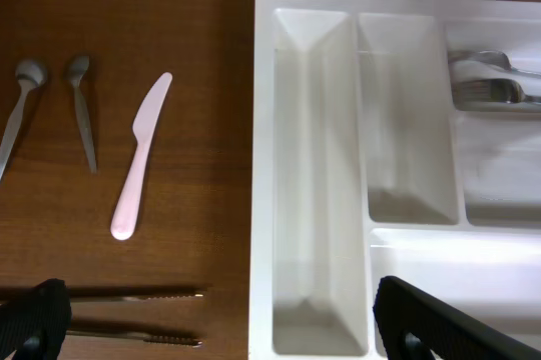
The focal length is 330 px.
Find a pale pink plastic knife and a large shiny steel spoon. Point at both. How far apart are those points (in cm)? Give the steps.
Pale pink plastic knife: pixel (126, 213), depth ≈ 30.1 cm
Large shiny steel spoon: pixel (30, 69), depth ≈ 32.7 cm
Difference across the image ≈ 17.8 cm
Depth difference = 32.7 − 30.1 = 2.6 cm
Total distance = √(difference across the image² + depth difference²) = √(17.8² + 2.6²) = 18.0 cm
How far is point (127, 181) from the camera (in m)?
0.308
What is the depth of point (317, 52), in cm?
34.0
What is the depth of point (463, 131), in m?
0.302
